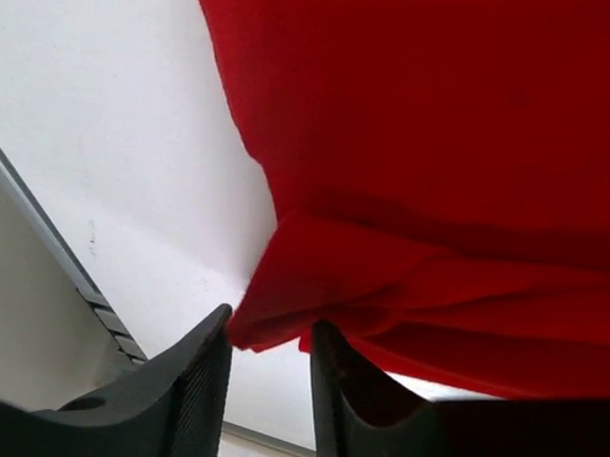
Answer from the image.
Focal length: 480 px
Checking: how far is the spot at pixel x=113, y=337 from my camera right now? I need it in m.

0.298 m

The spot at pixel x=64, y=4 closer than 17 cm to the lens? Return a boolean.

true

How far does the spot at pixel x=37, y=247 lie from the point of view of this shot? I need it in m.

0.233 m

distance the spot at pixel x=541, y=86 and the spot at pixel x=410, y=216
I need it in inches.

1.5 in

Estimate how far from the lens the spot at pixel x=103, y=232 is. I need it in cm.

16.7 cm

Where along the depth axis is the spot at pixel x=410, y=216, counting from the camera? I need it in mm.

107 mm

